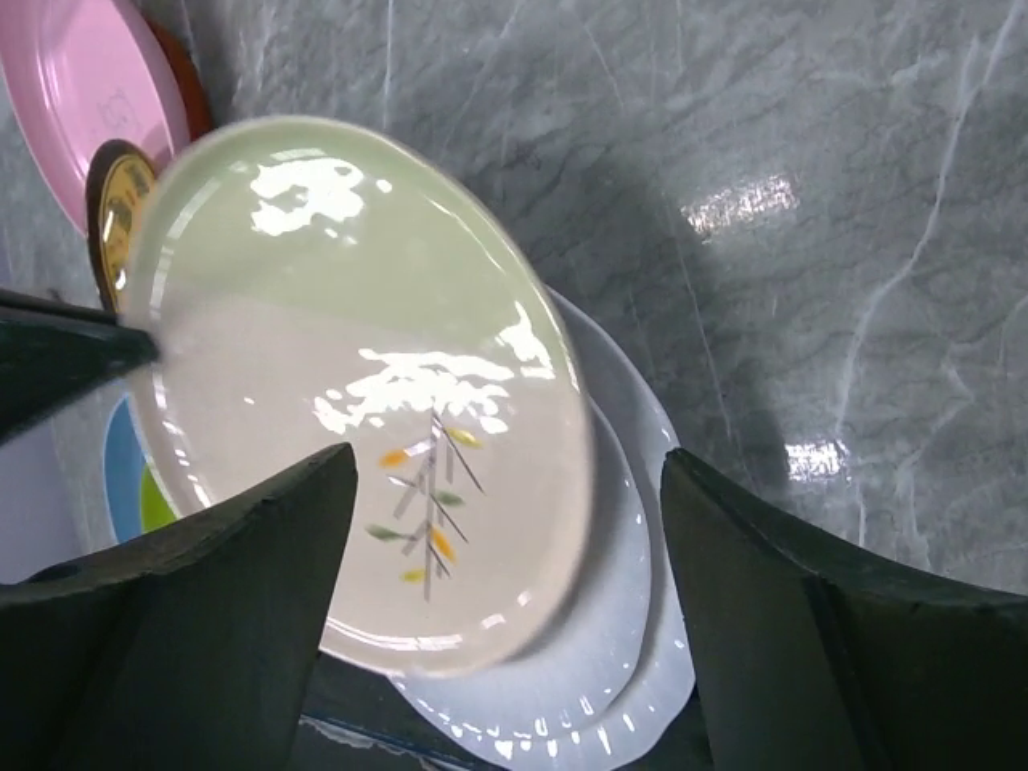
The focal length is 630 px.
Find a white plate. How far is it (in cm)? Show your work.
Pixel: (326, 289)
Edges: (153, 192), (571, 587)
Apparent span = sqrt((571 - 153)^2 + (587 - 192)^2) = 575 px
Actual span ≈ 20.7 cm
Depth = focal length * actual span / apparent span = 630 * 20.7 / 575 = 22.7 cm
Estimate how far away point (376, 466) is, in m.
0.241
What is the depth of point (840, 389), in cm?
19.4
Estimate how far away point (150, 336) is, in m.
0.266
